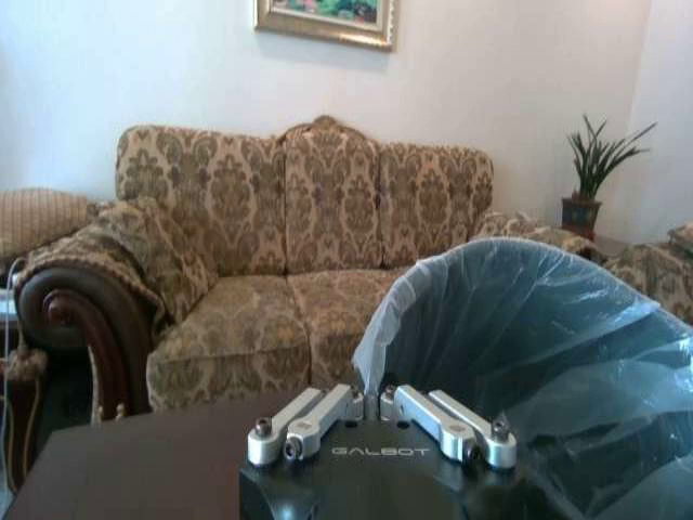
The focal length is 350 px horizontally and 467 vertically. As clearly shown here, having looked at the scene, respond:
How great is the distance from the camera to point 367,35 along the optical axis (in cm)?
208.7

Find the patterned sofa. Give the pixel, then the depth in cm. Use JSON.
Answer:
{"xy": [304, 238], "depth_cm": 181.2}

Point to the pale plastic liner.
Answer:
[520,325]

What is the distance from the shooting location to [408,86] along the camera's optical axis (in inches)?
87.62

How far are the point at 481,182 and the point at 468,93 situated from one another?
21.29 inches

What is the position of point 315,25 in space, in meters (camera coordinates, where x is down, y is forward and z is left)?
(-0.998, 1.979, 0.194)

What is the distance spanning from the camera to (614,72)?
273.9cm

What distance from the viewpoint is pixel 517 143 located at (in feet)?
8.39

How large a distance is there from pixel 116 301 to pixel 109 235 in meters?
0.21

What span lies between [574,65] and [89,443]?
10.524 feet

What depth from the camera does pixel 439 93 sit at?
7.548ft

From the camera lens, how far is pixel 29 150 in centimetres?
167.1

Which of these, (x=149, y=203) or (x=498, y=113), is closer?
(x=149, y=203)

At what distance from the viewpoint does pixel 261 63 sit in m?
1.93

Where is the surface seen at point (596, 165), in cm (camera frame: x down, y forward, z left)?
(-52.4, 253.1, -178.5)

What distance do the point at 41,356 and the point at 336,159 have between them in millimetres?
1334

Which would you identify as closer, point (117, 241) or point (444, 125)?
point (117, 241)

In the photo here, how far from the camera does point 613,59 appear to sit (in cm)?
271.1

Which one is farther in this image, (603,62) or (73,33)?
(603,62)
